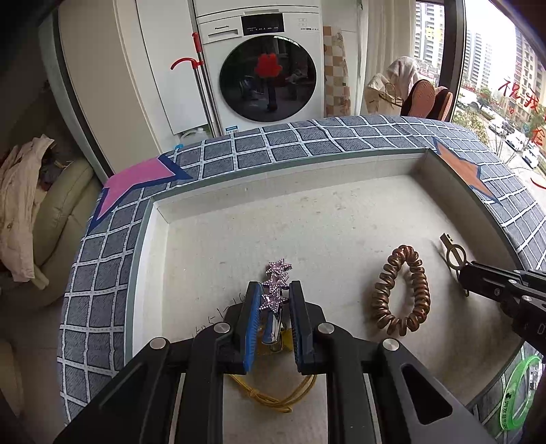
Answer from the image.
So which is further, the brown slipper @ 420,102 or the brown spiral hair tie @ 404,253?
The brown slipper.
